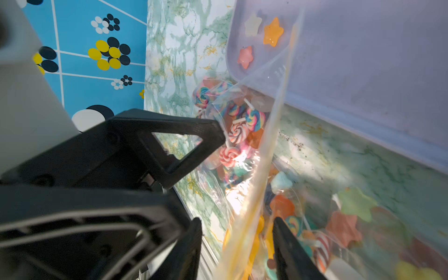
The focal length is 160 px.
Query: how much sideways and how much vertical for the gripper to target the lilac plastic tray at <369, 79>
(Unit: inches) No need to be exact. Use a full sentence.
Result: The alignment correction needed for the lilac plastic tray at <369, 79> in the gripper's frame is 4in to the right and 3in up.
Query: After going 1in forward, am I still short of the lilac plastic tray at <369, 79>?
Result: yes
